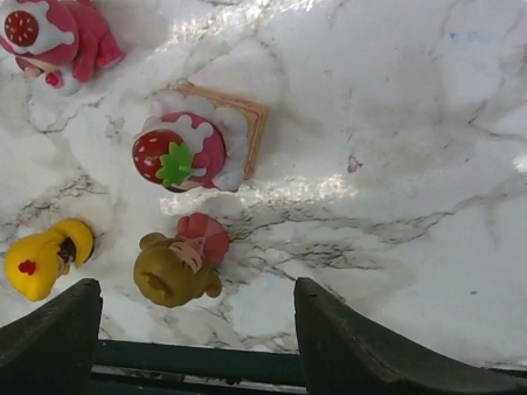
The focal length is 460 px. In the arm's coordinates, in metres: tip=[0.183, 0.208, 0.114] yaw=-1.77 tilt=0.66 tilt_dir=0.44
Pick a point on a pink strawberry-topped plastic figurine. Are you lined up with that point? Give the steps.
Pink strawberry-topped plastic figurine: at (62, 40)
Where the gripper would land if lowered straight down: (285, 205)
Error right in the image ≈ -0.088 m
Error up in the image ≈ 0.079 m
Image right, in the arm's axes = (cos(yaw), sin(yaw)) = (cos(-1.77), sin(-1.77)) = (-0.198, -0.980)
Image up, in the arm's axes = (-sin(yaw), cos(yaw)) = (0.980, -0.198)
Move = error right × image right + error up × image up = -0.088 × (-0.198, -0.980) + 0.079 × (0.980, -0.198) = (0.095, 0.071) m
New position = tip + move = (0.183, 0.208) + (0.095, 0.071) = (0.278, 0.279) m
Length of the move = √(0.095² + 0.071²) = 0.119 m
Lined up (within 0.02 m)? 0.119 ≥ 0.02, so no
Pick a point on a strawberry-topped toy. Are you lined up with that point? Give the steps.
Strawberry-topped toy: at (200, 139)
Where the gripper would land if lowered straight down: (285, 205)
Error right in the image ≈ -0.021 m
Error up in the image ≈ 0.040 m
Image right, in the arm's axes = (cos(yaw), sin(yaw)) = (cos(-1.77), sin(-1.77)) = (-0.198, -0.980)
Image up, in the arm's axes = (-sin(yaw), cos(yaw)) = (0.980, -0.198)
Move = error right × image right + error up × image up = -0.021 × (-0.198, -0.980) + 0.040 × (0.980, -0.198) = (0.043, 0.013) m
New position = tip + move = (0.183, 0.208) + (0.043, 0.013) = (0.226, 0.221) m
Length of the move = √(0.043² + 0.013²) = 0.045 m
Lined up (within 0.02 m)? 0.045 ≥ 0.02, so no
